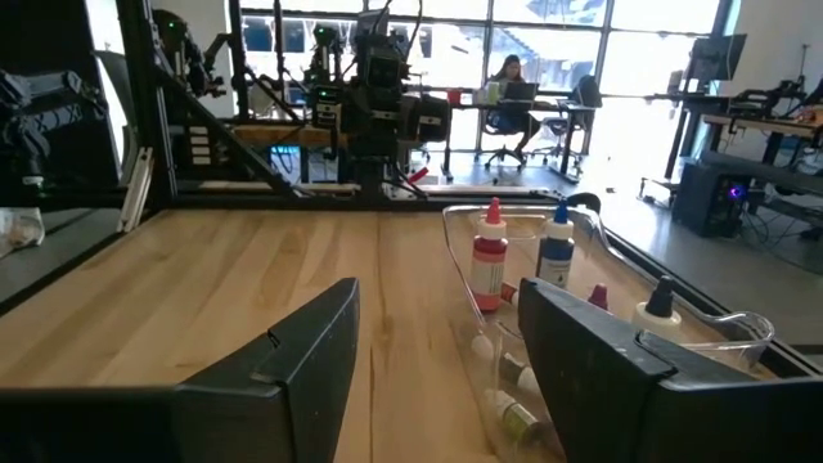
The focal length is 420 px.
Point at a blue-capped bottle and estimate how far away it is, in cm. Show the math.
Location: (558, 232)
Edges: (542, 240), (573, 245)
Apparent size = sqrt((573 - 542)^2 + (245 - 240)^2) = 31 px
True size: about 3.2 cm
Depth = focal length * true size / apparent size = 420 * 3.2 / 31 = 43.4 cm
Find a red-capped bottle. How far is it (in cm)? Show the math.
Location: (490, 239)
Edges: (483, 311), (495, 198)
Apparent size = sqrt((495 - 483)^2 + (311 - 198)^2) = 114 px
True size: about 12.1 cm
Depth = focal length * true size / apparent size = 420 * 12.1 / 114 = 44.6 cm
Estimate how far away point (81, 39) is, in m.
2.588
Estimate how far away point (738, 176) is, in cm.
306.1
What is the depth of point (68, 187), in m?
0.747
